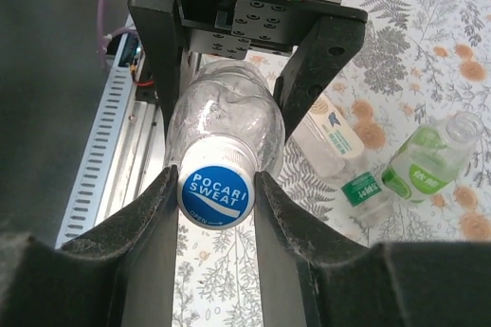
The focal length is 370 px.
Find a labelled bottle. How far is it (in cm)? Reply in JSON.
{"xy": [222, 99], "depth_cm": 17.9}
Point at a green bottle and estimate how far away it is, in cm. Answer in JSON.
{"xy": [427, 162], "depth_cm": 38.5}
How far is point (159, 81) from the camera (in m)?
0.209
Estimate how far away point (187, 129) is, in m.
0.172
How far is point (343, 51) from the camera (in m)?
0.175
